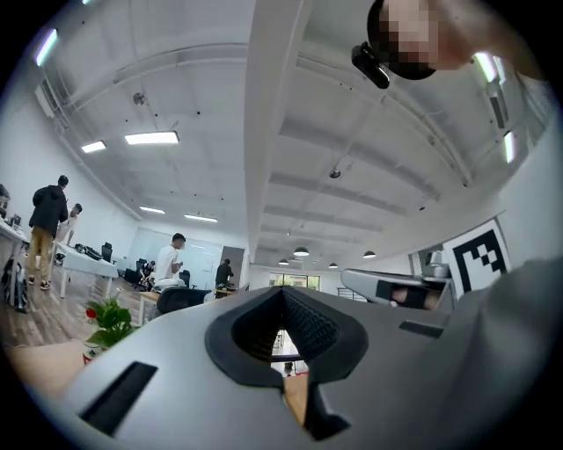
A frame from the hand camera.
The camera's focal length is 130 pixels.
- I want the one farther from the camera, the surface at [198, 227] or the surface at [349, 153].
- the surface at [198, 227]
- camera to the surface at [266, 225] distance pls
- around 6.02 meters
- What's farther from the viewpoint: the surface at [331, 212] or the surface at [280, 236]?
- the surface at [280, 236]
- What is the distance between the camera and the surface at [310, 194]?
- around 4.04 meters
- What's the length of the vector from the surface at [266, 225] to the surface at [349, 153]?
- around 4.42 meters
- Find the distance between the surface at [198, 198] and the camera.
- around 4.50 meters
